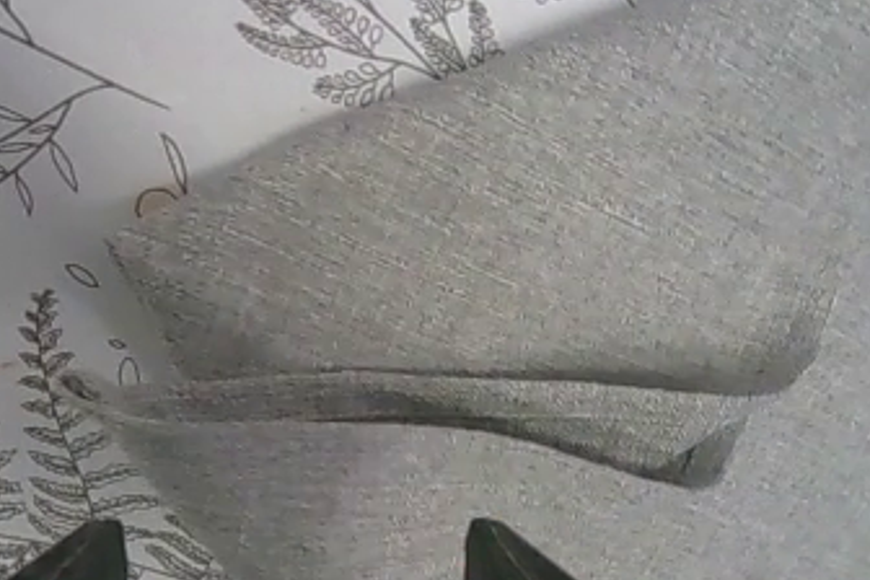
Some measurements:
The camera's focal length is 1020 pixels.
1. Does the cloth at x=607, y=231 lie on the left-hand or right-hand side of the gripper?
Should be right.
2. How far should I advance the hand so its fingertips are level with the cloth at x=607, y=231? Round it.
It's 9 centimeters.
